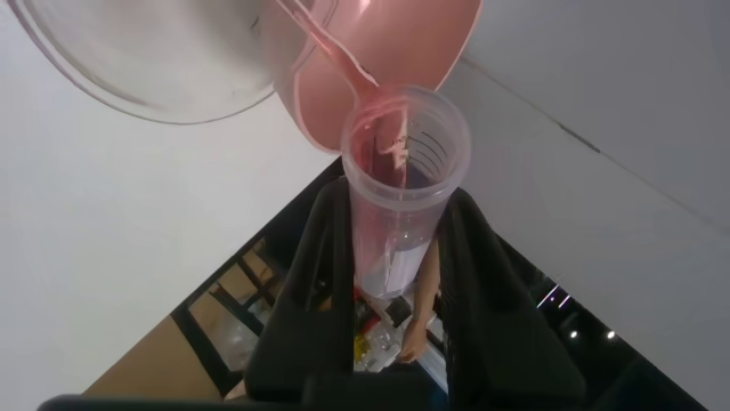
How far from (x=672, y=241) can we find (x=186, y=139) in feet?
1.45

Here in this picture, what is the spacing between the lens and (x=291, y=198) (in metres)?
0.38

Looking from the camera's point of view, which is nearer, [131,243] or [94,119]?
[94,119]

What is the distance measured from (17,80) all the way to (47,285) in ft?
0.48

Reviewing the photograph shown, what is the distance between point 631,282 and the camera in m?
0.45

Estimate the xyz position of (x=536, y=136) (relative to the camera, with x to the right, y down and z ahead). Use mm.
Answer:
(194, -81, 411)

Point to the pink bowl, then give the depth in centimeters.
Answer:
[388, 33], 26.8 centimeters

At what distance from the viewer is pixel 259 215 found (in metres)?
0.36

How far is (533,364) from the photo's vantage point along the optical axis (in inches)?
2.72

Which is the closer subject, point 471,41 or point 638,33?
point 638,33

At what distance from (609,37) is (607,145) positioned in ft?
0.37

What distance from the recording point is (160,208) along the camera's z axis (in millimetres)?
265

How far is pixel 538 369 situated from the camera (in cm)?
6.8

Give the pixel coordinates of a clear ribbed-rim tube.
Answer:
(392, 206)

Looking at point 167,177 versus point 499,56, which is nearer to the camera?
point 167,177

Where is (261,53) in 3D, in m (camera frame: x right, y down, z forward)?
(-0.064, -0.100, 0.236)

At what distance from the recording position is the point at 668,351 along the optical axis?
0.47 meters

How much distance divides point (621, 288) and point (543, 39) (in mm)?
344

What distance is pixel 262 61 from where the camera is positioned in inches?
9.49
